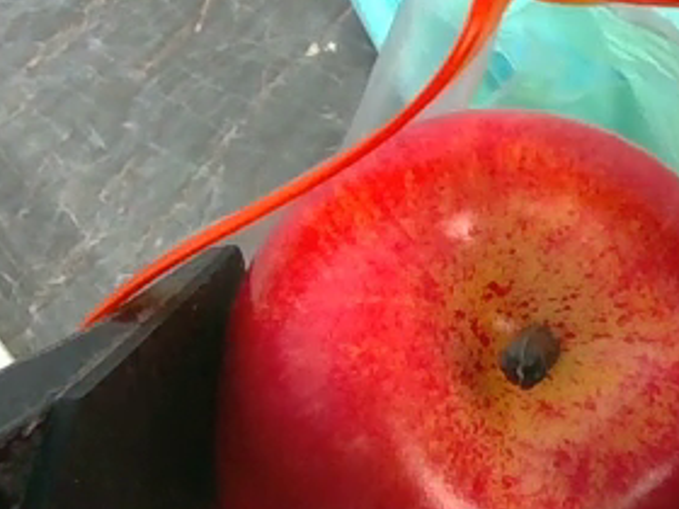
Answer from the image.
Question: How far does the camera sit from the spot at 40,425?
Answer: Approximately 86 millimetres.

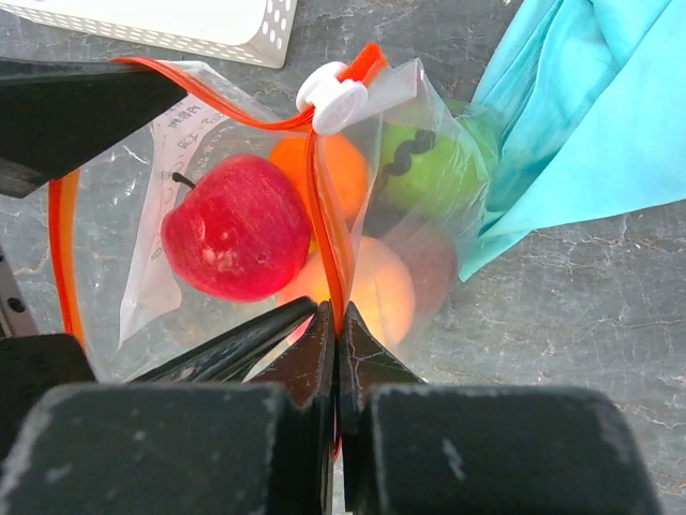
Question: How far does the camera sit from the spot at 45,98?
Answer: Approximately 120 millimetres.

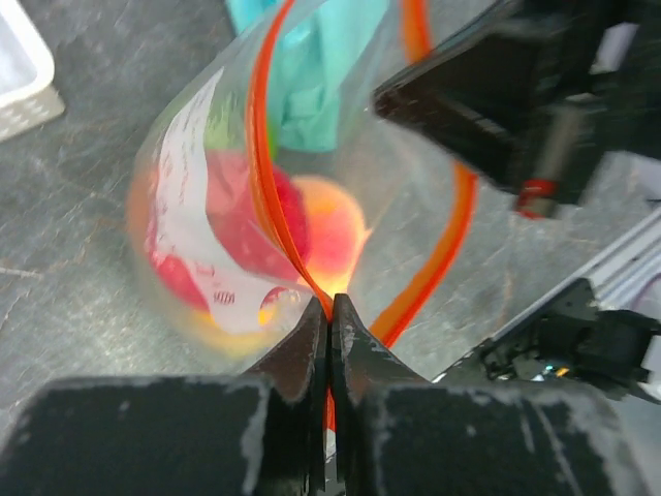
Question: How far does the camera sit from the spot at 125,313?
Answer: Approximately 343 millimetres.

